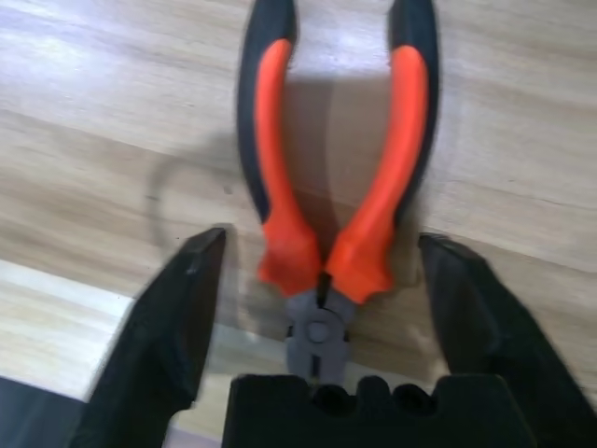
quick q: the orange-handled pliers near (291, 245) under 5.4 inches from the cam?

Yes.

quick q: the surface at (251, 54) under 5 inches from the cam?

Yes.

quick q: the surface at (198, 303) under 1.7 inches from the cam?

No.

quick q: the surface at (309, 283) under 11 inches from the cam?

Yes.

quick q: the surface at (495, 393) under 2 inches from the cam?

No.

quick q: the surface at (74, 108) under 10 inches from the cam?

Yes.

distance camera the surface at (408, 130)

4.0 inches.

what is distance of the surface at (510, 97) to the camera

4.5 inches.

